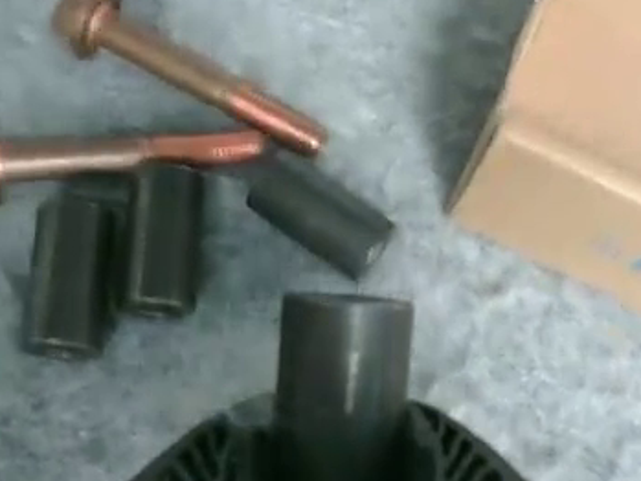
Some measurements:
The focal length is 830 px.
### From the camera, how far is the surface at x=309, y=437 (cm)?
11.0 centimeters

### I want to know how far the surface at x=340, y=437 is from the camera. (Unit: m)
0.109 meters

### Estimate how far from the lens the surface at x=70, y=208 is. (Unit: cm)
19.9 centimeters

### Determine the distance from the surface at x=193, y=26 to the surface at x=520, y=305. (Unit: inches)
4.6 inches

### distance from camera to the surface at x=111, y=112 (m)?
0.223 meters

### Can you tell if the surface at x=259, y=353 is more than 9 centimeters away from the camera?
Yes

